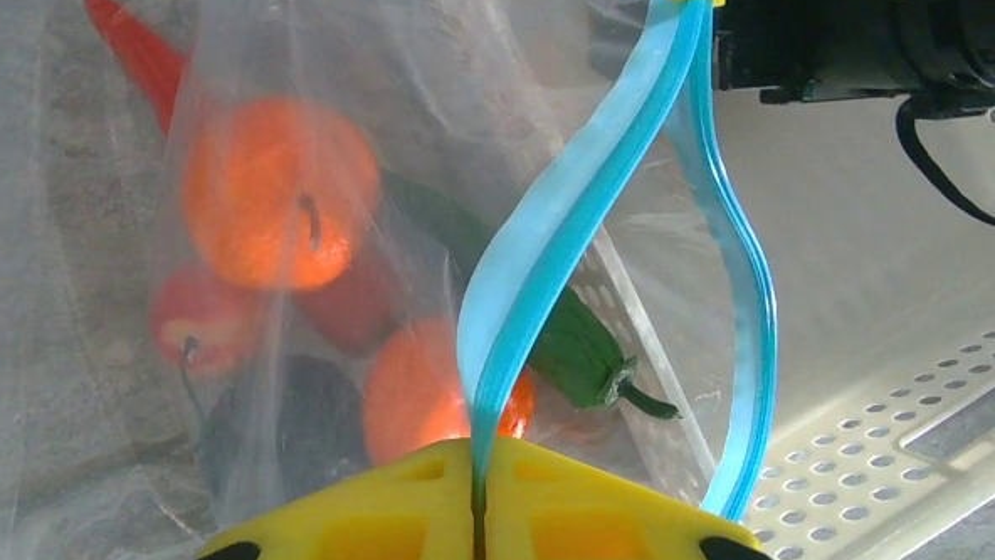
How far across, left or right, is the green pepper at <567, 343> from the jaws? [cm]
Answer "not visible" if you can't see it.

3.0 cm to the right

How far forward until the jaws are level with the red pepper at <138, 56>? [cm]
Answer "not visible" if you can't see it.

~20.4 cm

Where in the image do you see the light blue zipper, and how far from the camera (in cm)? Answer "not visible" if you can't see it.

<592, 207>, 8.3 cm

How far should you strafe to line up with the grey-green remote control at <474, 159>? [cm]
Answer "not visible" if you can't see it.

not visible

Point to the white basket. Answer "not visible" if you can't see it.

<861, 443>

